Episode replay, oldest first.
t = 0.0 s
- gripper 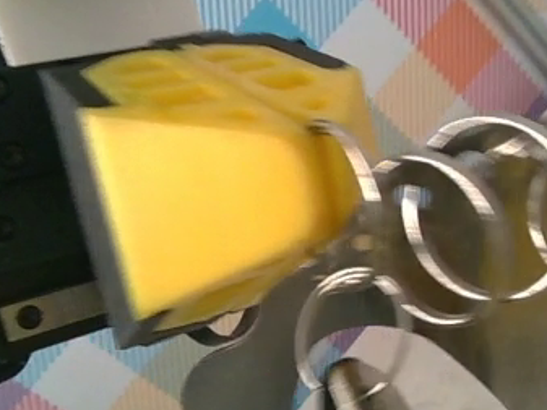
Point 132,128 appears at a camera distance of 94 mm.
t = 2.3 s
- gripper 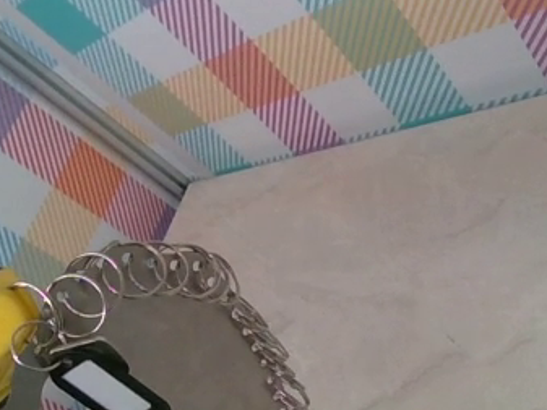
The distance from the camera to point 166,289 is 240 mm.
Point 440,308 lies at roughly 542 mm from the camera.
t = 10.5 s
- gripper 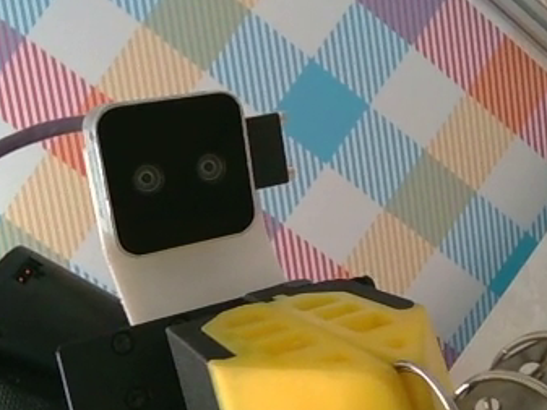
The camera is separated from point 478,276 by 796 mm.
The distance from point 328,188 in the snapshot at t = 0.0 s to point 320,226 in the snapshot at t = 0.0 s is 5 mm.
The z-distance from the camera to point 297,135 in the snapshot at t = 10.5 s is 750 mm.
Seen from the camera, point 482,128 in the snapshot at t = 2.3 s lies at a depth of 635 mm.
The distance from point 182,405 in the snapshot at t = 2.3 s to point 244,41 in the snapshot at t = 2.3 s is 534 mm.
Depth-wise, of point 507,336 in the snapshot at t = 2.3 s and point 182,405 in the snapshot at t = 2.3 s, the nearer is point 182,405 in the snapshot at t = 2.3 s.
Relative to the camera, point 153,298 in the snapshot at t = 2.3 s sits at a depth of 238 mm.
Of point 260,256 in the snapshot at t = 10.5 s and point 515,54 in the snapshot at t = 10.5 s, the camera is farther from point 515,54 in the snapshot at t = 10.5 s.
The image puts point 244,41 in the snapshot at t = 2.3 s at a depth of 719 mm.
